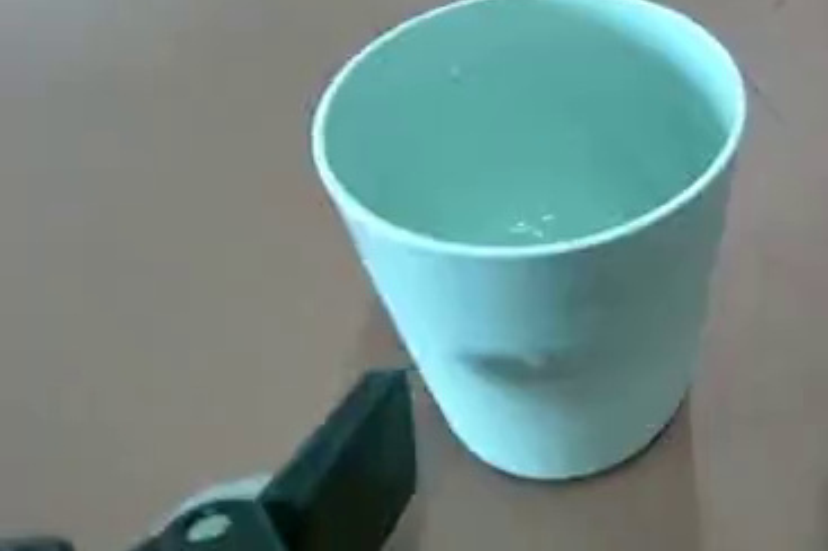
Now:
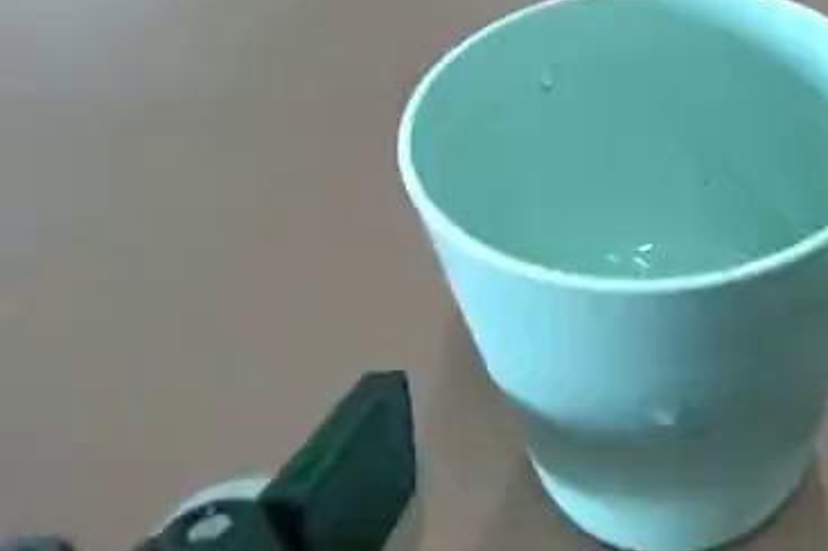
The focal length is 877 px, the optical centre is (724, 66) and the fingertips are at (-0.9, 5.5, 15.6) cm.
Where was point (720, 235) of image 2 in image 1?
[600, 205]
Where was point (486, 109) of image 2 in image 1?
[394, 103]
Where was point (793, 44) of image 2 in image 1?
[661, 41]
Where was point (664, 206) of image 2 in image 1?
[558, 179]
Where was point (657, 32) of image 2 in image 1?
[547, 31]
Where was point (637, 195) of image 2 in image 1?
[540, 171]
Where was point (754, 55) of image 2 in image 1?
[631, 51]
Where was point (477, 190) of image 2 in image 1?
[385, 173]
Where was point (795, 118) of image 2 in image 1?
[667, 105]
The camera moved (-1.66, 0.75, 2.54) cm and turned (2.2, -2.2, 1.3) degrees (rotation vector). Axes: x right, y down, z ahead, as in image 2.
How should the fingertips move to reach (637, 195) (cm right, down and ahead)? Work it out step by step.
In image 1: (540, 171)
Lens distortion: small
Without the rotation = (540, 171) rotated by (-2.2, 2.2, -1.3) degrees = (577, 208)
Disparity in x = 577 - 637 = -60 px
Pixels from centre = 577 - 724 = -147 px
Depth = (focal length * move right - pixels from centre * move ahead) / disparity = (877 * (-1.66) - (-147) * 2.54) / (-60) = (-1455.82 - (-373.38)) / (-60) = -1082.44 / (-60) = 18.0 cm
Right of the camera = (x - centre x) * depth / focal length = (637 - 724) * 18.0 / 877 = -1.8 cm
Down from the camera = (y - centre y) * depth / focal length = (195 - 66) * 18.0 / 877 = 2.6 cm
Offset = (right, down, depth) - fingertips = (-1.8, 2.6, 18.0) - (-0.9, 5.5, 15.6) = (-0.9, -2.9, 2.4) cm
Would closing now pinch that exact spot? no
